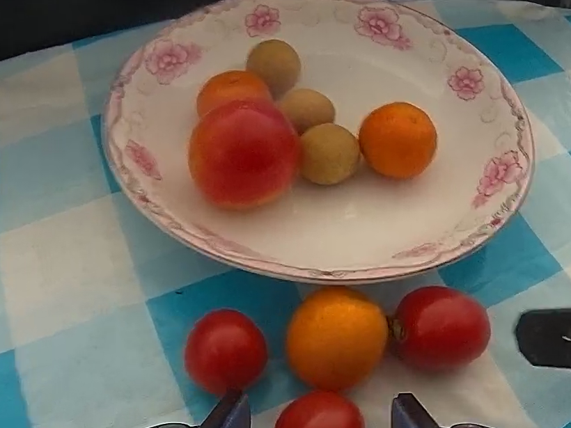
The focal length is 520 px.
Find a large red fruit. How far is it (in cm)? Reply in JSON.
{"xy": [243, 154], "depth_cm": 17.8}
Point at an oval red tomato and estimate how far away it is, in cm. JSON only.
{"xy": [439, 328], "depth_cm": 17.2}
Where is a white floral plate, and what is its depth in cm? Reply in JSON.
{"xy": [494, 149], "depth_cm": 21.7}
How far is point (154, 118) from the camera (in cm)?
21.2
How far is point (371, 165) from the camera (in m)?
0.210
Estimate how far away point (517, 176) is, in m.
0.197
